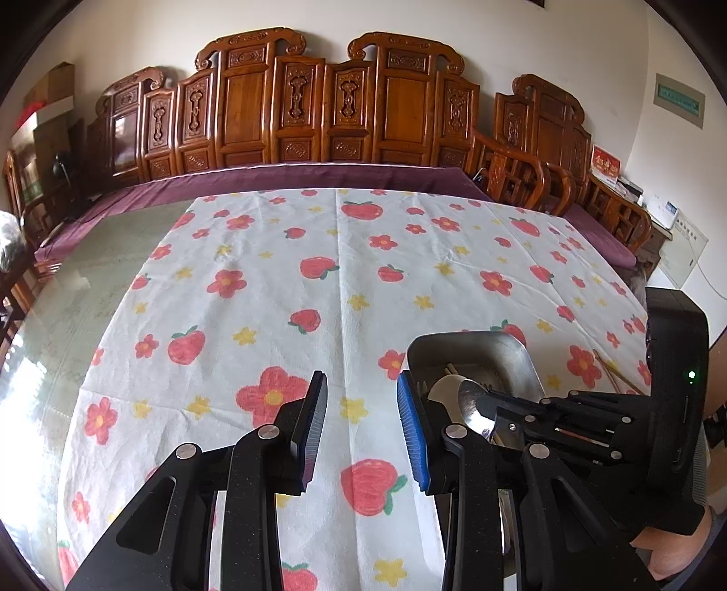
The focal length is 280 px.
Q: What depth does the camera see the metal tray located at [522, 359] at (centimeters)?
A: 23.4 centimeters
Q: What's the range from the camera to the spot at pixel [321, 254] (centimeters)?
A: 39.8 centimeters
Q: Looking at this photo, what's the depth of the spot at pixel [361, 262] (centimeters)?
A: 39.1 centimeters
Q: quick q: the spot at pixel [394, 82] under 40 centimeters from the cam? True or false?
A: false
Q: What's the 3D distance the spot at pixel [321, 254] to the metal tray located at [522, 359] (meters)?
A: 0.298 meters
